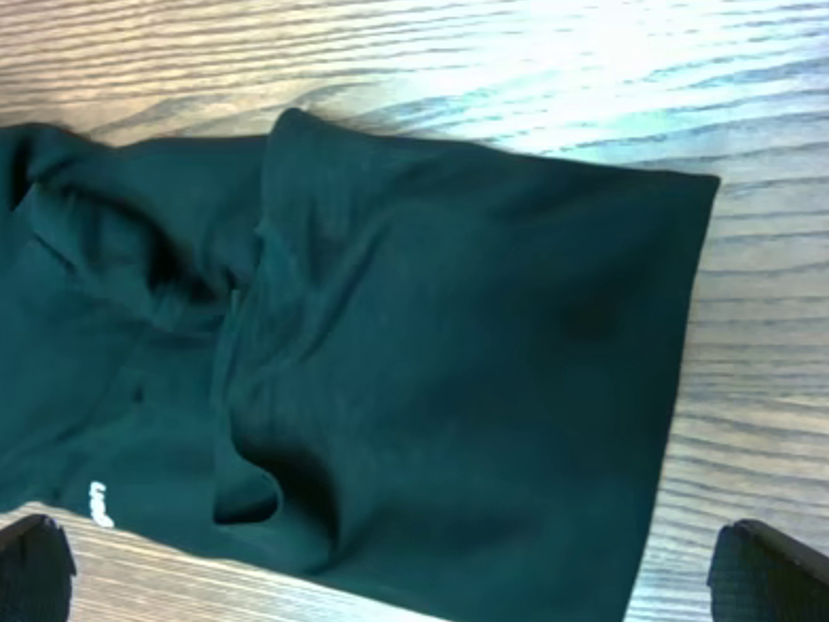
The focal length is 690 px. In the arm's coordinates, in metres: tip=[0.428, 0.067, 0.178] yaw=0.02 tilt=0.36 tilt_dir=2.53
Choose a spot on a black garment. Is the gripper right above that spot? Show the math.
Black garment: at (314, 331)
Spot straight below the gripper: (525, 302)
Offset right in the picture: about -0.080 m
Offset up in the picture: about -0.015 m
Picture right, in the arm's axes = (cos(yaw), sin(yaw)) = (cos(0.02), sin(0.02)) = (1.000, 0.020)
Picture up, in the arm's axes = (-sin(yaw), cos(yaw)) = (-0.020, 1.000)
Move = offset right * picture right + offset up * picture up = -0.080 * (1.000, 0.020) + (-0.015) * (-0.020, 1.000) = (-0.080, -0.017) m
New position = tip + move = (0.428, 0.067) + (-0.080, -0.017) = (0.348, 0.050) m
Distance to move = sqrt((-0.080)^2 + (-0.017)^2) = 0.082 m
Lined up (within 0.02 m)? 0.082 >= 0.02, so no
